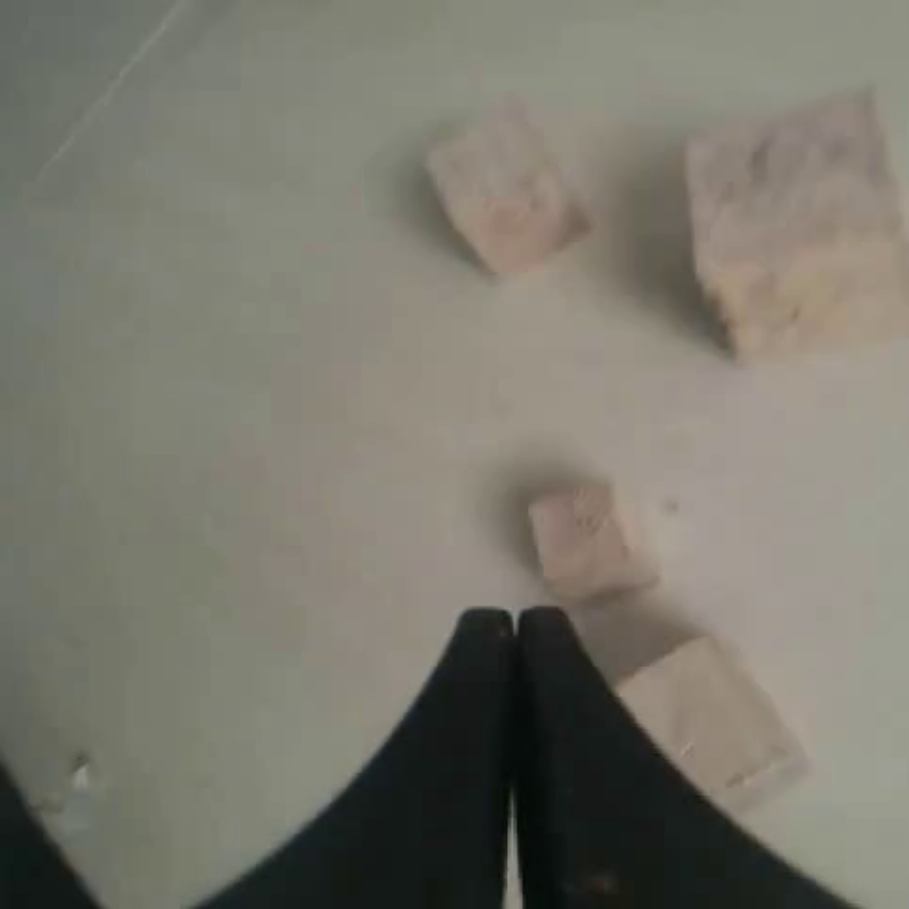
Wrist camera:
Q: Distance of the smallest cube at (595, 553) from the lens?
A: The camera is 37.7 centimetres from the smallest cube at (595, 553).
Q: How wide does the hand have to open to take the smallest cube at (595, 553)?
A: Roughly 4.3 centimetres.
